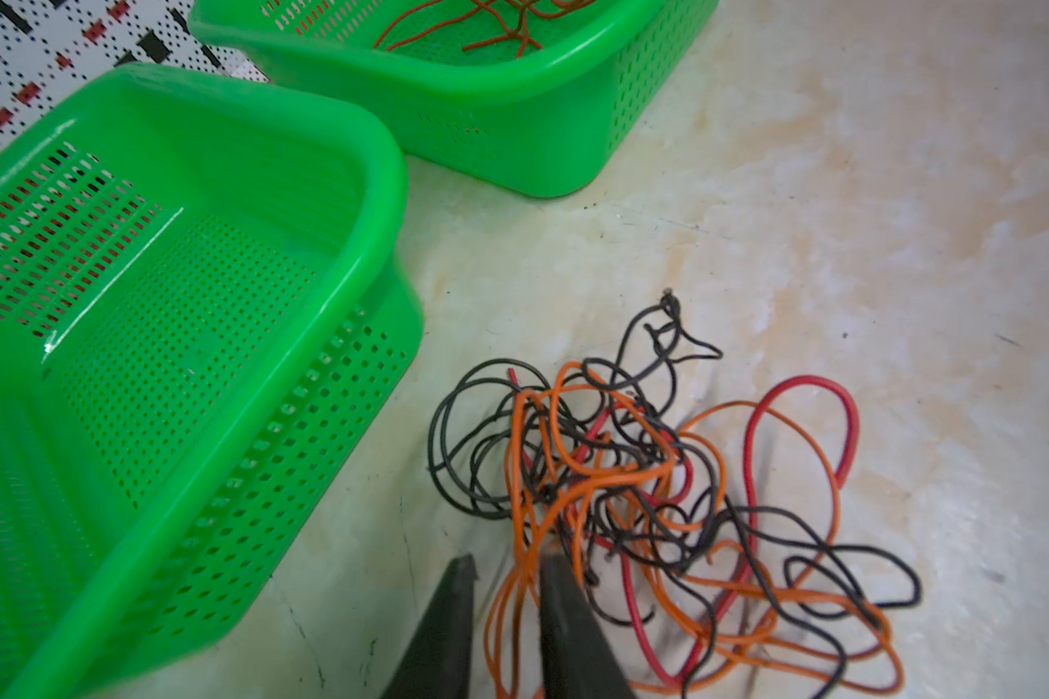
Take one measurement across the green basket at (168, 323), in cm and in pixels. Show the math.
True size ≈ 32.0 cm
Edge pixels: (166, 68), (166, 662)
Apparent size = 662 - 68 = 594 px
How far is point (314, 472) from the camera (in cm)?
18.7
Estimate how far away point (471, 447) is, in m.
0.20
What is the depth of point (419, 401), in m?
0.22
